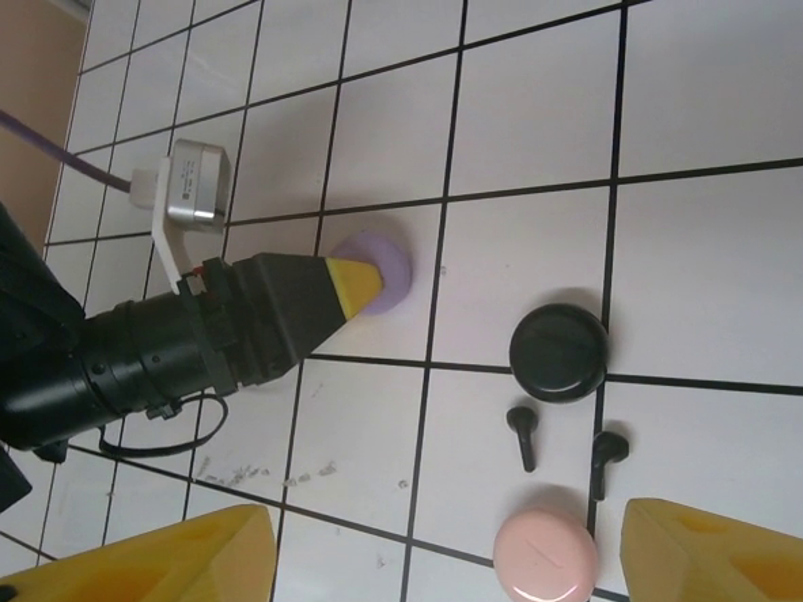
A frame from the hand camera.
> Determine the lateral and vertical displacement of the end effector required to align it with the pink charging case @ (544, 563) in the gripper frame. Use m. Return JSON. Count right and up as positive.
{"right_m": 0.048, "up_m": -0.131}
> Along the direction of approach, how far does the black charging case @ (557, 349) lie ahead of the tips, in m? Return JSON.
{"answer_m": 0.158}
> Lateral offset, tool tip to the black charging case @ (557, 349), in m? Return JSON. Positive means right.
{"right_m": 0.056}
